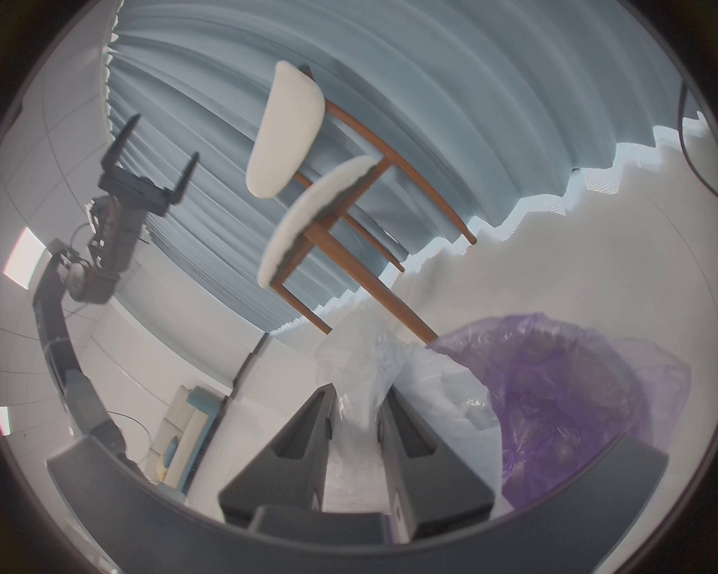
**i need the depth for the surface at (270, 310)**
2.065 m, roughly.

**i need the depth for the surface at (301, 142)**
0.504 m, roughly.

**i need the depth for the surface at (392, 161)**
0.466 m, roughly.

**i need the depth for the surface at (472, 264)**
0.540 m, roughly.

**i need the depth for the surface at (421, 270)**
0.750 m, roughly.

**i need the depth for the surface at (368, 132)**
0.435 m, roughly.

